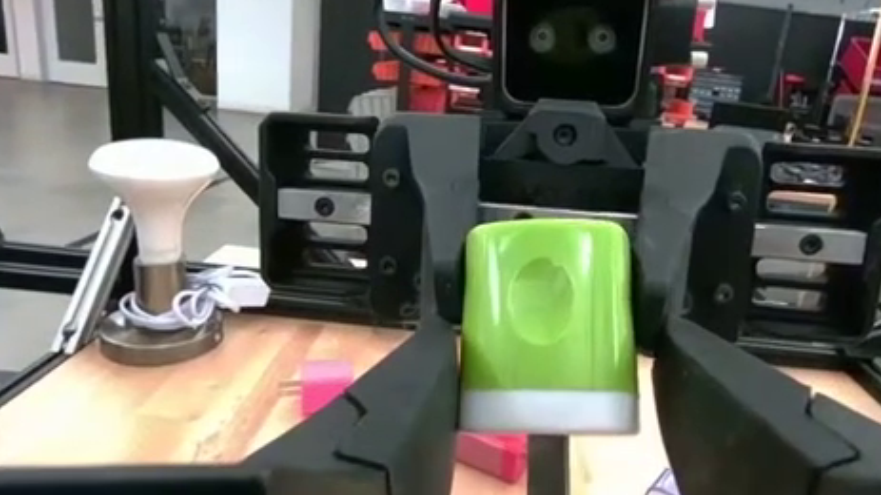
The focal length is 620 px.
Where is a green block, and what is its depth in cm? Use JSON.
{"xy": [548, 330], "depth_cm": 9.8}
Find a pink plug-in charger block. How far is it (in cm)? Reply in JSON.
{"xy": [328, 376], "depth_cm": 46.4}
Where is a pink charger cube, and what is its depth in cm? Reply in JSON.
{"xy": [493, 454], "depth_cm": 41.6}
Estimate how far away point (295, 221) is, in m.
0.194
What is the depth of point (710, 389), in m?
0.079
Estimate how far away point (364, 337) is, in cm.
59.3
